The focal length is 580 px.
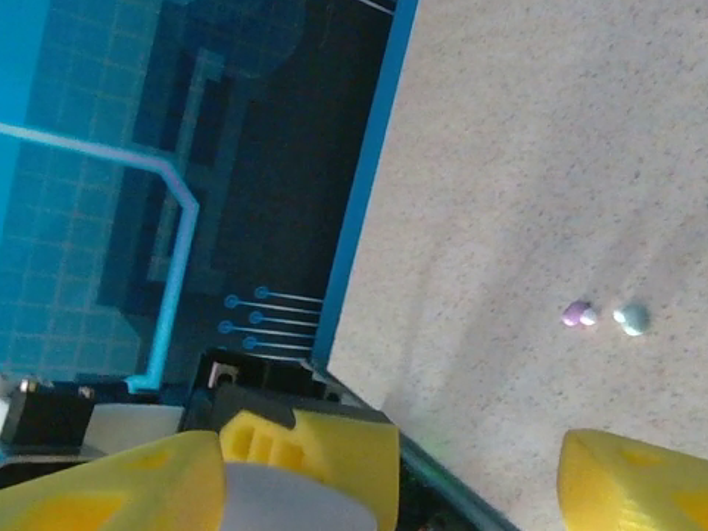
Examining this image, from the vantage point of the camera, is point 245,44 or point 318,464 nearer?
point 318,464

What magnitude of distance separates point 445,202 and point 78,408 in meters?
0.489

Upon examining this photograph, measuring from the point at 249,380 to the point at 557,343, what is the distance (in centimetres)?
31.9

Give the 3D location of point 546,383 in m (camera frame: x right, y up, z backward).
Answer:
(0.158, -0.097, -0.468)

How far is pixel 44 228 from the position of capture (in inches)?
26.79

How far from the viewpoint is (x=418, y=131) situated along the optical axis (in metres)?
0.695

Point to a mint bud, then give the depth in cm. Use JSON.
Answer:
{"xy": [630, 316], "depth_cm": 40.3}

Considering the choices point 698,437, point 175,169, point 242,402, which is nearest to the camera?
point 242,402

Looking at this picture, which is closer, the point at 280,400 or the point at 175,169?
the point at 280,400

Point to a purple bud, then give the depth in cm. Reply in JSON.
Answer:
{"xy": [579, 314], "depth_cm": 43.8}

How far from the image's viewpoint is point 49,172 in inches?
26.36

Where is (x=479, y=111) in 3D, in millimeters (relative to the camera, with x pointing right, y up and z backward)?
(133, 164, -601)

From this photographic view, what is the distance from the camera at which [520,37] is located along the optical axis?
561 millimetres

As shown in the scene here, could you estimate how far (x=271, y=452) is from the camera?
0.171m

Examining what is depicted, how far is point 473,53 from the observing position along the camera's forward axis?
62.5 centimetres

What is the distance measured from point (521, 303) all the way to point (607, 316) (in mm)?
89

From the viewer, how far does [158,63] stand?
2.285 ft

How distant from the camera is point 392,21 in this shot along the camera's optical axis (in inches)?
32.10

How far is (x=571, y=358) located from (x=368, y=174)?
1.411 feet
